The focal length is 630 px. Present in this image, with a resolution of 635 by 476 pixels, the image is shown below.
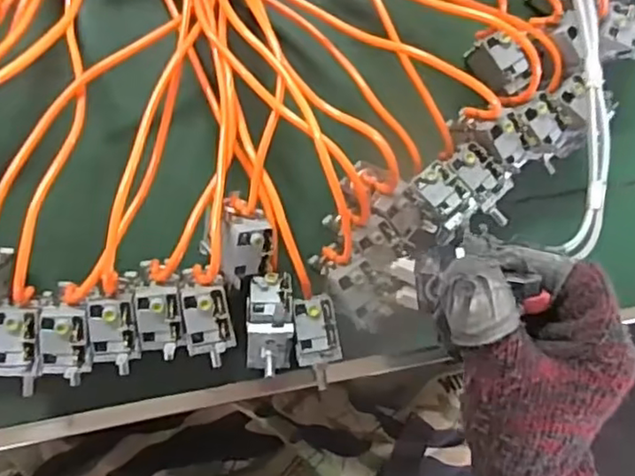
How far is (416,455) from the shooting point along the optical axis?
451 mm

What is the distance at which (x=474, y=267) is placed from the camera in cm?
29.2

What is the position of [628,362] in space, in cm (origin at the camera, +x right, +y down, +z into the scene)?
(14.5, 5.8, 28.6)

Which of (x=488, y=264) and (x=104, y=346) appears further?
(x=104, y=346)

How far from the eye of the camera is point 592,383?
0.286m

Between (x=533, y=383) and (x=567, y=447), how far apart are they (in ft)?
0.129

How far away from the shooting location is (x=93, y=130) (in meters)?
0.387

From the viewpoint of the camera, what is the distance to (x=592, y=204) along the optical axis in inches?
12.68

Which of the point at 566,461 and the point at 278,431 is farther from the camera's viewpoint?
the point at 278,431

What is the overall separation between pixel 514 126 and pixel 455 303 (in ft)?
0.425

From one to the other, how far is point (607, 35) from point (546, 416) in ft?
0.765

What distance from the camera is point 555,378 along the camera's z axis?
29.1cm

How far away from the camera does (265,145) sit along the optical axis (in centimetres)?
34.3

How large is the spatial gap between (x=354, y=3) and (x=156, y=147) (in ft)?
0.538

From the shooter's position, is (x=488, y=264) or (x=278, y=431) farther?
(x=278, y=431)

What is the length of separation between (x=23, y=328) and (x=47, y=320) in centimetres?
1.4

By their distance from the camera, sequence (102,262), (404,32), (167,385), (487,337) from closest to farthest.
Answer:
1. (487,337)
2. (102,262)
3. (167,385)
4. (404,32)

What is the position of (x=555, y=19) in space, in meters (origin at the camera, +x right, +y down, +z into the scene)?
(0.143, -0.131, 0.372)

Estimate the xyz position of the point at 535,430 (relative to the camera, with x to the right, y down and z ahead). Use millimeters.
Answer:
(104, 92, 293)

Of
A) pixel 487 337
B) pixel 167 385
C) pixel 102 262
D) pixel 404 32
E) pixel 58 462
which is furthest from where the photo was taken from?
pixel 58 462

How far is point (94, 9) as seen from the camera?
0.386m

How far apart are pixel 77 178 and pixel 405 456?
291mm

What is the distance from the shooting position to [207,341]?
0.340 meters
